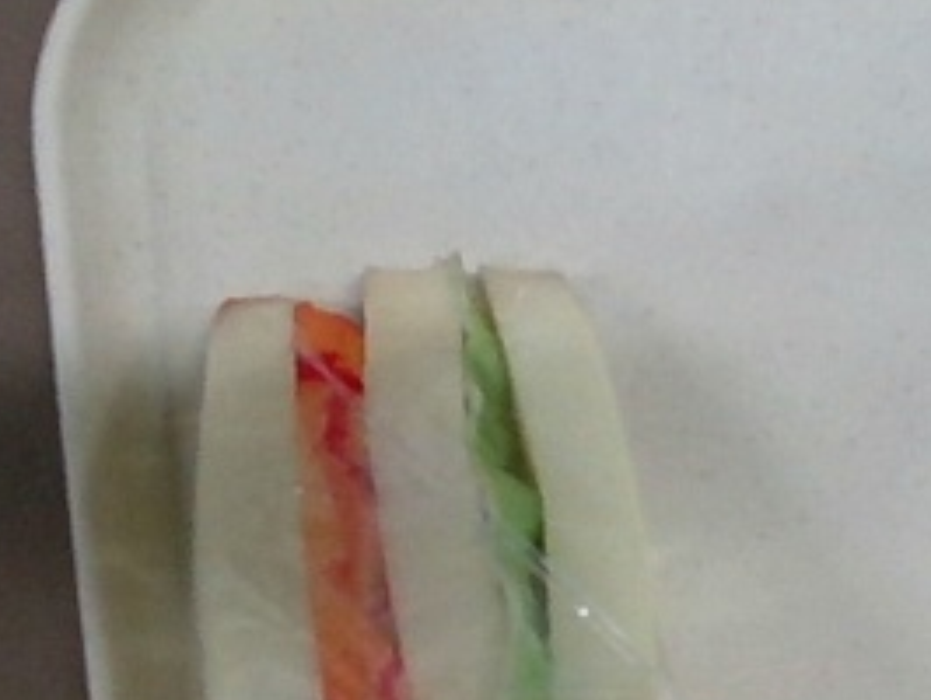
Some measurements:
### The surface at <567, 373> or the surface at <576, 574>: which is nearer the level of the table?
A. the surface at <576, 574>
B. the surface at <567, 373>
B. the surface at <567, 373>

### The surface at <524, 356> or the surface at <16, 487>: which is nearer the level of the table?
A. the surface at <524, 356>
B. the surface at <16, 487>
B. the surface at <16, 487>

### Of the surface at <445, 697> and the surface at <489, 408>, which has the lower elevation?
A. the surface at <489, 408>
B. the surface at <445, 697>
A. the surface at <489, 408>

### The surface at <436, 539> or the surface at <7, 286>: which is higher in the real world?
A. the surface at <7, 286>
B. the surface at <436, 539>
B. the surface at <436, 539>

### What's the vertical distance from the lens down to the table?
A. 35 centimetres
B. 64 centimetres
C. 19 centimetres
C. 19 centimetres

